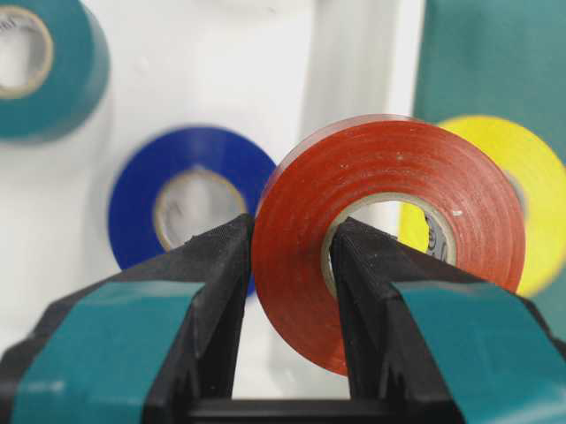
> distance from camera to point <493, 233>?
5.2 in.
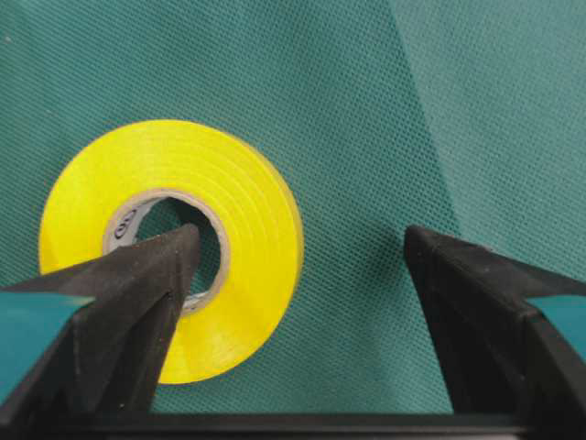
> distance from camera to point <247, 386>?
7.0 in.
